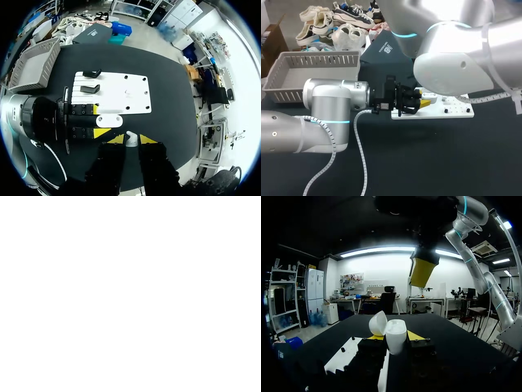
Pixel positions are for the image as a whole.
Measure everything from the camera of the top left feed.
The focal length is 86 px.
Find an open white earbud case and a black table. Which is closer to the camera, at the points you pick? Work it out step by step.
Open white earbud case: at (111, 119), depth ≈ 15.4 cm
Black table: at (171, 102), depth ≈ 39.8 cm
Compare the depths: 15.4 < 39.8
Answer: open white earbud case
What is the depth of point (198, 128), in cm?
162.1
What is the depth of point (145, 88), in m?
0.35
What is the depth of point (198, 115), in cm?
168.9
